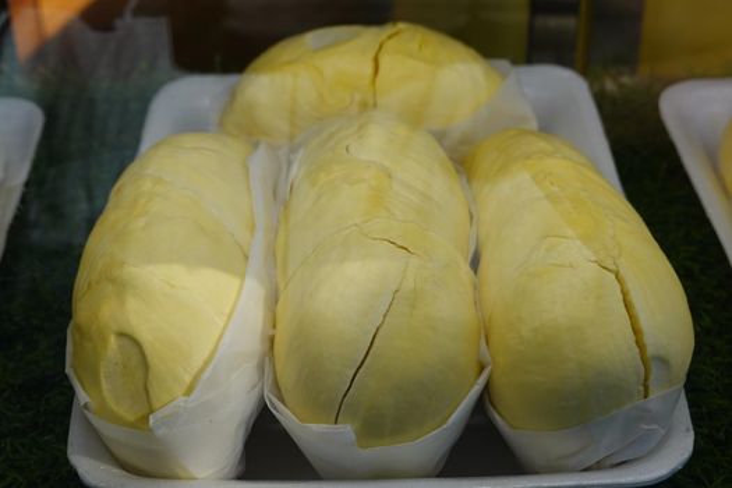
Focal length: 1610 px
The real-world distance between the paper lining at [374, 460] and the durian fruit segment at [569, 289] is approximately 11.2 centimetres.
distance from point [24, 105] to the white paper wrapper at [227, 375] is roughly 27.9 centimetres
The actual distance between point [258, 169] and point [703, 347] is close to 24.3 centimetres.
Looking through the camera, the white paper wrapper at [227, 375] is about 70.1 centimetres away.
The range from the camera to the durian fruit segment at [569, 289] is 69.2 centimetres.
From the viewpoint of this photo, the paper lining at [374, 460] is 68.6 centimetres away.
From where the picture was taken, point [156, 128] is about 90.2 centimetres away.
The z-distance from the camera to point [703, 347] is 81.8 centimetres.
